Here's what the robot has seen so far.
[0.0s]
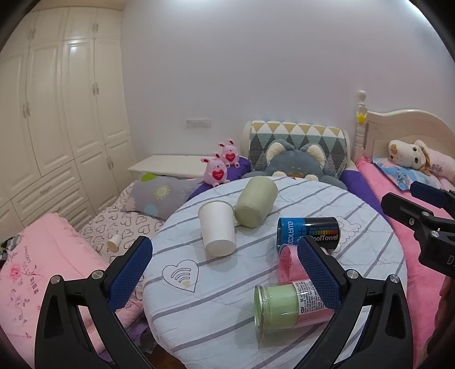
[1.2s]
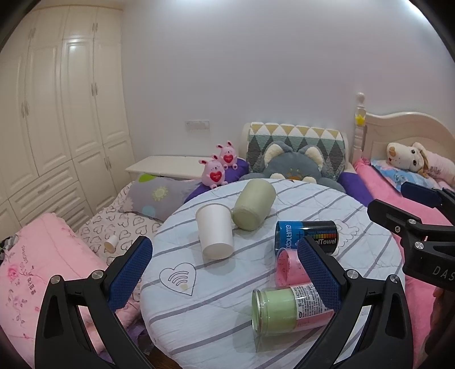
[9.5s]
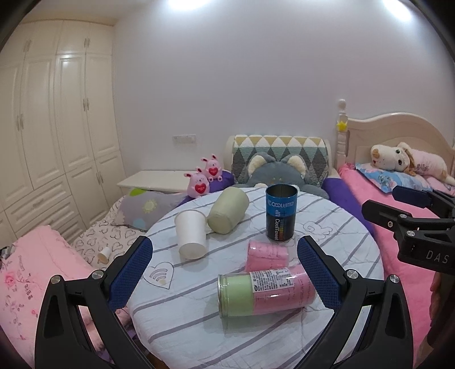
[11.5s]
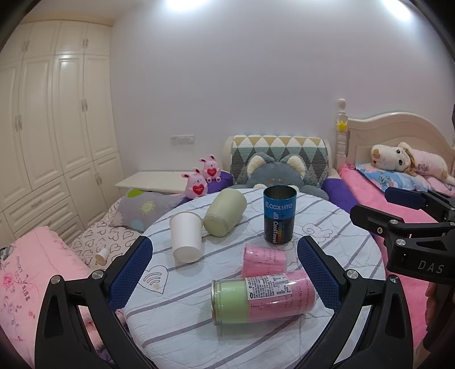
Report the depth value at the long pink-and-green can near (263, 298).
172 mm

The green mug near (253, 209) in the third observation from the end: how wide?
75 mm

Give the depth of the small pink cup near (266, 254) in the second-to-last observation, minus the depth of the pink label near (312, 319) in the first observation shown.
112 mm

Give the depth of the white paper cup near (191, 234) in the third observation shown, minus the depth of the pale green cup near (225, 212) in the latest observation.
-53 mm

